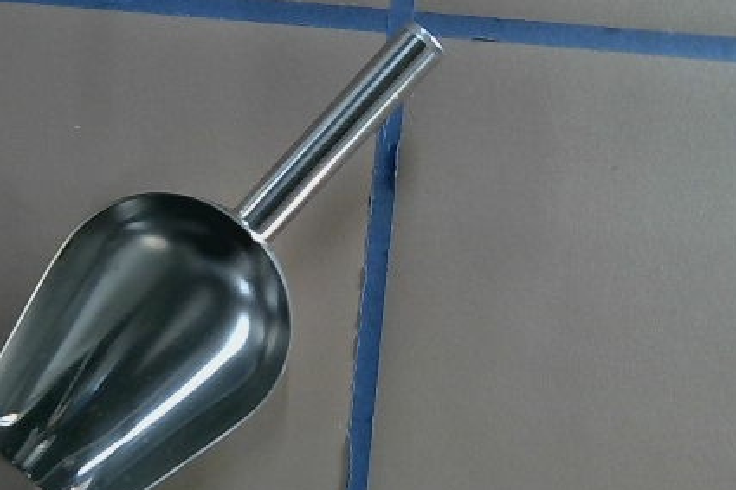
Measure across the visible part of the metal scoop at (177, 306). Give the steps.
Physical size ≈ 23.5 cm
Edges: (18, 466), (439, 45)
Apparent size = √((439 − 18)² + (466 − 45)²) = 595 px
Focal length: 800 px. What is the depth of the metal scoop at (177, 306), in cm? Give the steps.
Distance from the camera = focal length × physical size / apparent size = 800 × 23.5 / 595 = 31.6 cm
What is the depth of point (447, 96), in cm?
33.9
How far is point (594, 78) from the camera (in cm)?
33.7
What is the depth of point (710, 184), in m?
0.34
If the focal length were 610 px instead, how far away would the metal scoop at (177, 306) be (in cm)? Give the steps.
Distance from the camera = focal length × physical size / apparent size = 610 × 23.5 / 595 = 24.1 cm
